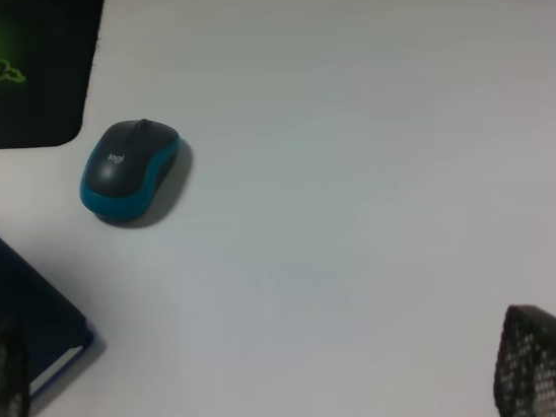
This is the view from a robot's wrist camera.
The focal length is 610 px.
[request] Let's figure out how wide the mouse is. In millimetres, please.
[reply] 54 millimeters
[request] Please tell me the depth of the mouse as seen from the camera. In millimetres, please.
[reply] 430 millimeters
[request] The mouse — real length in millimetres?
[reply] 82 millimeters
